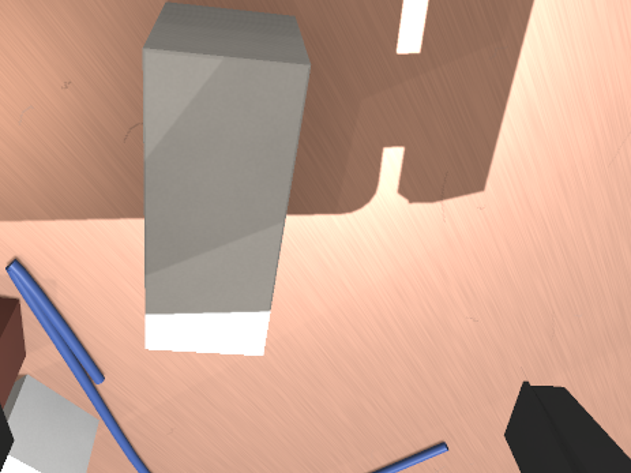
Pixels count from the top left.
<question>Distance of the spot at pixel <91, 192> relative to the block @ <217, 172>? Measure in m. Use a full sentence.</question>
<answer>The segment joining the block @ <217, 172> and the spot at pixel <91, 192> has a length of 0.066 meters.</answer>
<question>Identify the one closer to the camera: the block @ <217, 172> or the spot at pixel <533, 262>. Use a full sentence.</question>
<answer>Between the block @ <217, 172> and the spot at pixel <533, 262>, the lens is nearest to the block @ <217, 172>.</answer>
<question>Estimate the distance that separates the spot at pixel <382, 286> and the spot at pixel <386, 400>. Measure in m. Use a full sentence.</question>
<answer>The Euclidean distance from the spot at pixel <382, 286> to the spot at pixel <386, 400> measures 0.064 meters.</answer>
